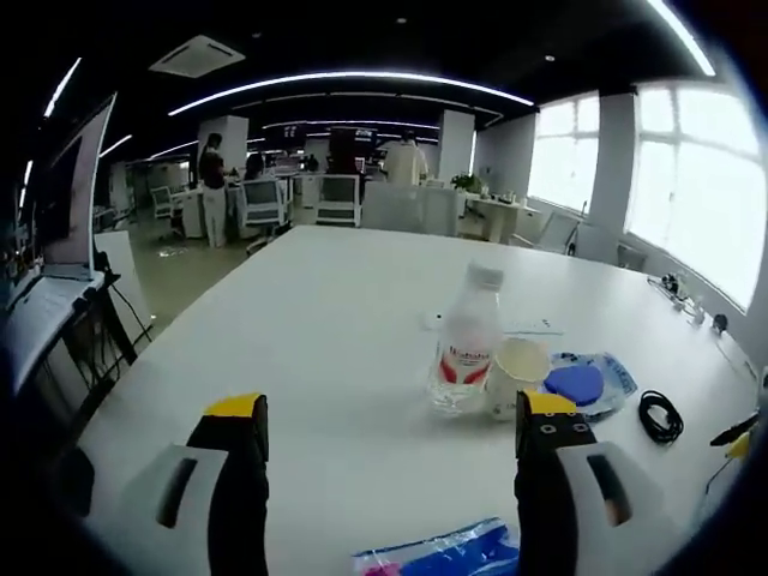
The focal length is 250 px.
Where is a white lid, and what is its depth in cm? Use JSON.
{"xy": [484, 276], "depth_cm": 18.6}
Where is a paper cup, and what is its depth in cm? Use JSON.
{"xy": [521, 360], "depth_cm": 23.8}
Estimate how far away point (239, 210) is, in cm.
272.4
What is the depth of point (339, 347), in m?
0.348
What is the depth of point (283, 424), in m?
0.221
